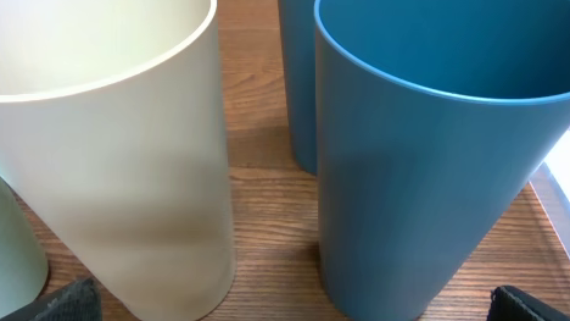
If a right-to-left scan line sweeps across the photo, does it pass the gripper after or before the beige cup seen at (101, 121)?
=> Before.
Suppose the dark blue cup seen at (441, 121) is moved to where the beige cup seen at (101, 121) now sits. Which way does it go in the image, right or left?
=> Left.
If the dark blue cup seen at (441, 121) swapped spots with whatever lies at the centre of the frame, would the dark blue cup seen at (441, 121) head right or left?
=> Left.
